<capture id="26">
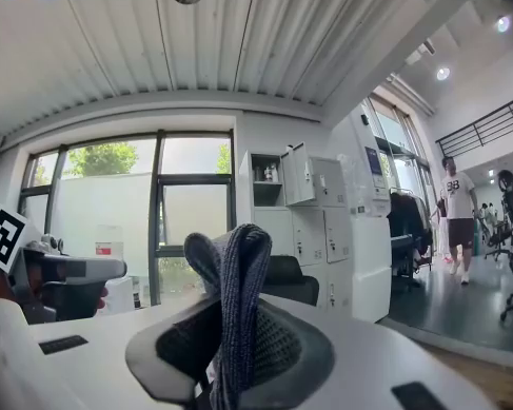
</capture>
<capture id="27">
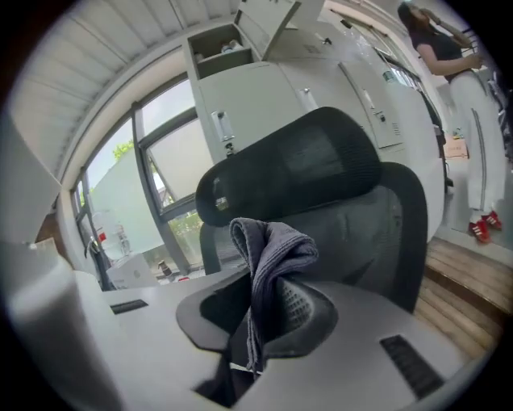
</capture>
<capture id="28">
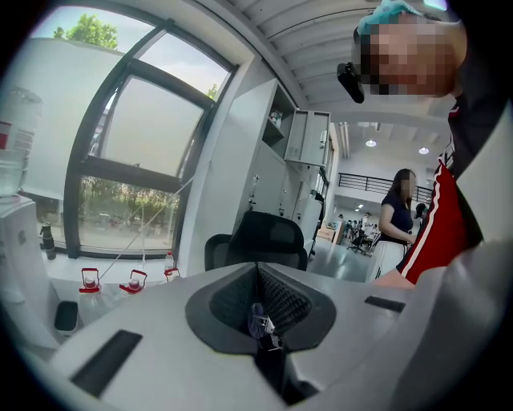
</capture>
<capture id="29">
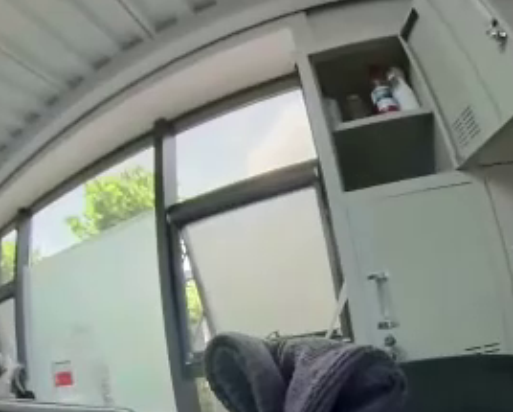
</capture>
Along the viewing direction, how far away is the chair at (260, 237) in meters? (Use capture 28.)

0.53

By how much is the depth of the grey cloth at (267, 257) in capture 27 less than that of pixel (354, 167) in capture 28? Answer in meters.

4.55

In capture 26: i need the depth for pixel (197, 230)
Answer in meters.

1.84

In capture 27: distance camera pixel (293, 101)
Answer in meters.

0.32

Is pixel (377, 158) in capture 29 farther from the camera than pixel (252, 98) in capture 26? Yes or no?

no

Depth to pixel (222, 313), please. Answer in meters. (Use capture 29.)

1.53

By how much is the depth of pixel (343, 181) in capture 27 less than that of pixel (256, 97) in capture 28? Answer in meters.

0.47

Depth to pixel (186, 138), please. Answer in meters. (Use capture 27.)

1.11

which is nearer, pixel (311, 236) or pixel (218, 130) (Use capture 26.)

pixel (311, 236)

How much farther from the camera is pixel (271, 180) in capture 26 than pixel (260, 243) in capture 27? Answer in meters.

1.28

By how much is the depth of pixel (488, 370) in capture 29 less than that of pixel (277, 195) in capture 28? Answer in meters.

0.49

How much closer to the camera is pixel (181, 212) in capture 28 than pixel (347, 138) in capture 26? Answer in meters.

1.35

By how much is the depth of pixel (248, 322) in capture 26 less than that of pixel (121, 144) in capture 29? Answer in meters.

2.08

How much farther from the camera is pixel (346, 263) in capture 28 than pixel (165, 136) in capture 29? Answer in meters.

0.34

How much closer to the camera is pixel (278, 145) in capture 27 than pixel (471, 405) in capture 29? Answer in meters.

0.05

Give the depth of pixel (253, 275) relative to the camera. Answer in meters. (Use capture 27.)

0.09

